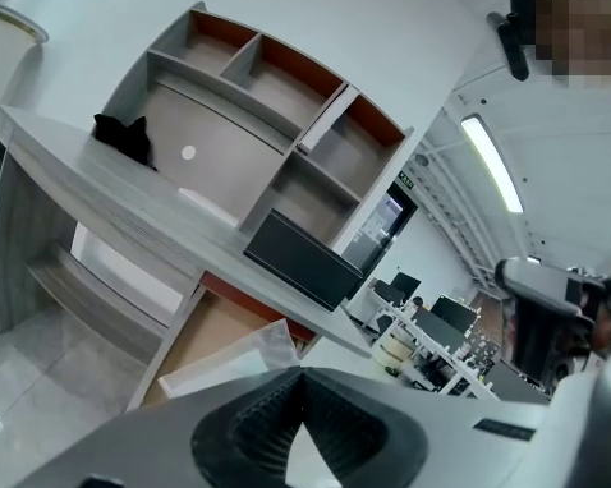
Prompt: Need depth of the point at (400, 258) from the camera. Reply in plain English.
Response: Relative to the camera, the point at (400, 258) sits at a depth of 3.53m.

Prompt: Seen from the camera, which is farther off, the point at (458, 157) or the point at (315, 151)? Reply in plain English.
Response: Looking at the point at (458, 157) and the point at (315, 151), the one further back is the point at (458, 157).

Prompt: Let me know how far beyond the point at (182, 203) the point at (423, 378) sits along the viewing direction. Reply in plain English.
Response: The point at (423, 378) is more remote from the camera than the point at (182, 203) by 1.69m.

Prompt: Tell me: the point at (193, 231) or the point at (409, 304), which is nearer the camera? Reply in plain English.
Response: Of the point at (193, 231) and the point at (409, 304), the lower depth value goes to the point at (193, 231).

